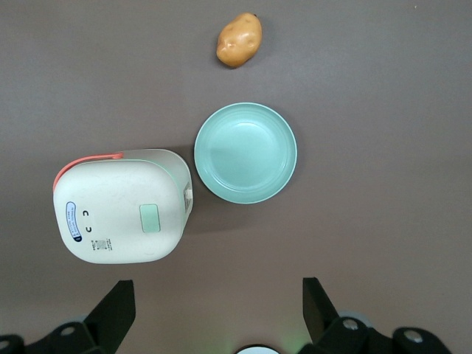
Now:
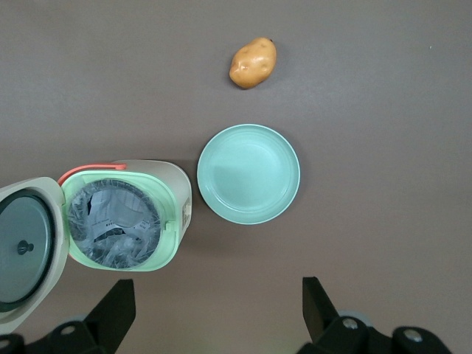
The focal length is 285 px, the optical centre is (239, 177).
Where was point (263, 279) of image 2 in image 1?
[270, 257]
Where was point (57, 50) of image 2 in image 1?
[40, 46]
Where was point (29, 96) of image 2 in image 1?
[16, 97]
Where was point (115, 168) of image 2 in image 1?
[112, 158]
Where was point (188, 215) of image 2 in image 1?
[190, 199]
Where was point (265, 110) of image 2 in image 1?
[256, 87]
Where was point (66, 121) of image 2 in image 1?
[58, 118]
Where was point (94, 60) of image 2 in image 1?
[79, 53]
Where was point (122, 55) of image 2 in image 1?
[107, 45]
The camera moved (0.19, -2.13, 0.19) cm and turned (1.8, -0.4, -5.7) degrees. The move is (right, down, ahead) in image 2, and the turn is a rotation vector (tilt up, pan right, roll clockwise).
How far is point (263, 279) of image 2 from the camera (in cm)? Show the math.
Same point in image 1: (270, 257)
Lens distortion: small
Without the rotation = (270, 257) rotated by (-1.8, 0.4, 5.7) degrees = (264, 270)
Shift in y = 270 - 279 = -9 px, too small to triangulate
Estimated depth: about 62.5 cm
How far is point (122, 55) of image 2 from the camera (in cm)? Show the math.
Same point in image 1: (107, 45)
Lens distortion: small
Without the rotation = (107, 45) rotated by (-1.8, 0.4, 5.7) degrees = (124, 44)
Shift in y = 44 - 55 = -11 px
Pixels from centre = 44 - 177 = -133 px
Depth = (focal length * move down - pixels from centre * move ahead) / shift = (285 * (-2.13) - (-133) * 0.19) / (-11) = (-607.05 - (-25.27)) / (-11) = -581.78 / (-11) = 52.9 cm
